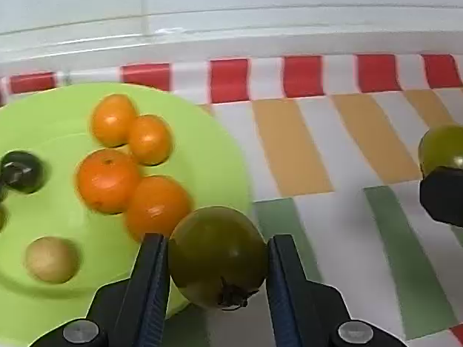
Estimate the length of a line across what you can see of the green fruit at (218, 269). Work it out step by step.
Actual size ≈ 2.8 cm
Endpoints: (218, 206), (218, 308)
Size in the image = 308 − 206 = 102 px
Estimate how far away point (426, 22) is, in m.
0.403
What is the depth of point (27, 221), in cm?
26.2
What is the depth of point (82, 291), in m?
0.227
